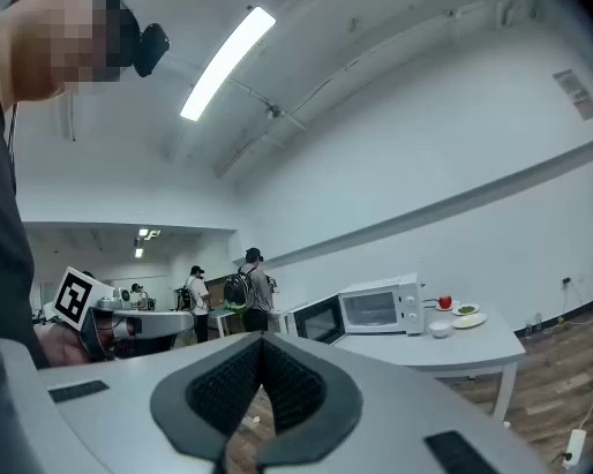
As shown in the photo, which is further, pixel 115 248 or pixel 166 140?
pixel 115 248

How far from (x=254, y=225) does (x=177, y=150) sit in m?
1.722

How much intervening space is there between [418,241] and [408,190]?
20.23 inches

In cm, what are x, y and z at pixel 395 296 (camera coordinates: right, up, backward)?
(49.3, -28.5, -79.4)

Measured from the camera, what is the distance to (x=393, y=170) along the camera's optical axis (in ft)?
5.563

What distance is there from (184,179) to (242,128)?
121.5cm

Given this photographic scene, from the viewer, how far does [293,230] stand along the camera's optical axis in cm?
245.7

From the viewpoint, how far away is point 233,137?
240.9 centimetres

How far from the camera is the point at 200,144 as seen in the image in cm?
229.3

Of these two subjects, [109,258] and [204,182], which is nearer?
[204,182]

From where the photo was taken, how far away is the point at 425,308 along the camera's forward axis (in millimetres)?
998

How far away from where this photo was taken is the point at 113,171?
1.507 m

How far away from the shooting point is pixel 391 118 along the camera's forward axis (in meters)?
1.671

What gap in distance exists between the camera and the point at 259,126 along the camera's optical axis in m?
2.243

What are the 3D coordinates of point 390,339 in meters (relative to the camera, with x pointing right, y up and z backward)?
(0.476, -0.487, -0.740)

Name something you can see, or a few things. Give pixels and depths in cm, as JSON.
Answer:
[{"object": "microwave", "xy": [377, 308], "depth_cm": 107.8}]

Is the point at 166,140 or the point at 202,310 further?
the point at 202,310

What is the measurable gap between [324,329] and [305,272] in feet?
5.386
